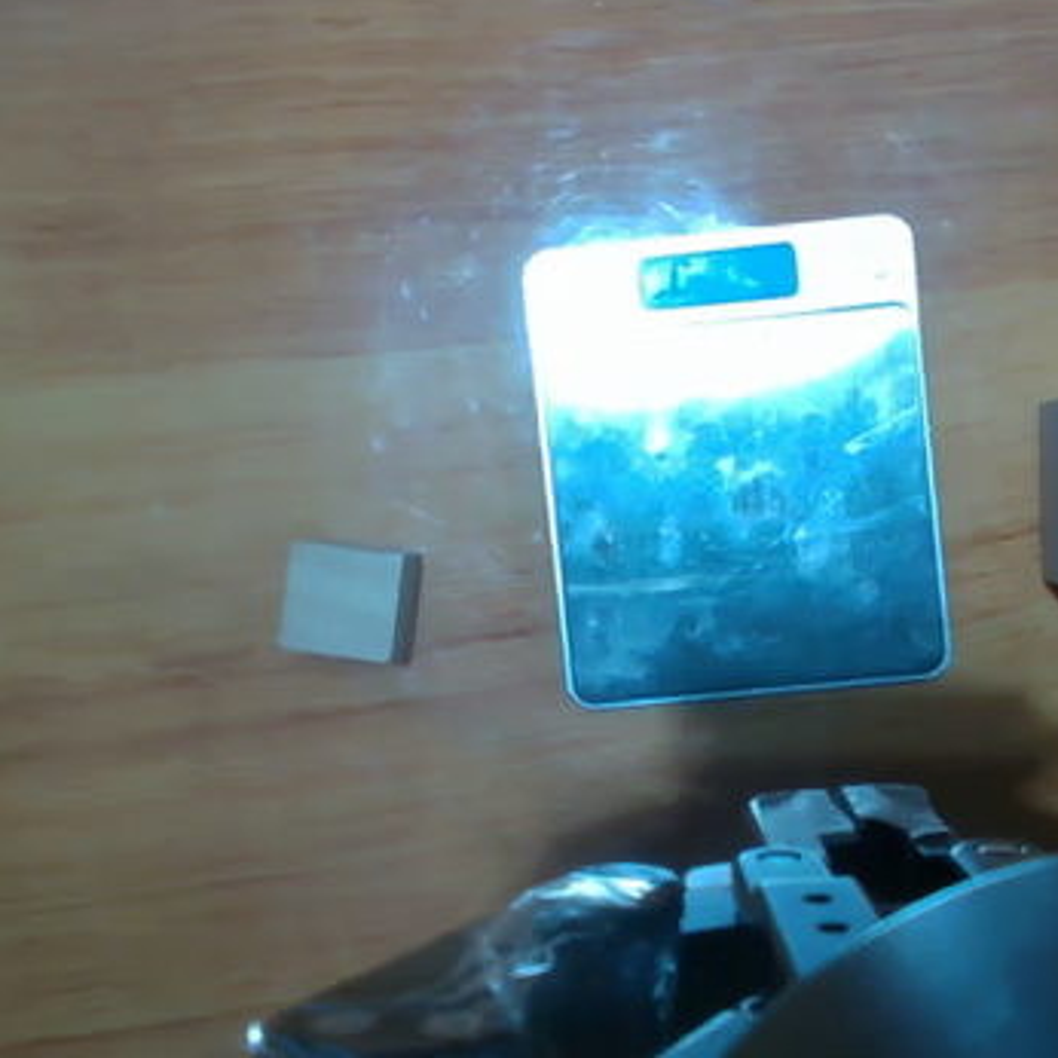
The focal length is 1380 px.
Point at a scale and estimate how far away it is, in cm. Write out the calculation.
Pixel: (726, 340)
Edge pixels: (715, 234), (759, 691)
Size in pixels = sqrt((759 - 715)**2 + (691 - 234)**2) = 459 px
Physical size ~ 12.5 cm
Distance = focal length * physical size / size in pixels = 1380 * 12.5 / 459 = 37.6 cm
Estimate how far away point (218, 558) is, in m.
0.392
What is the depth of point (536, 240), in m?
0.388
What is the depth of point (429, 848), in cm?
39.2
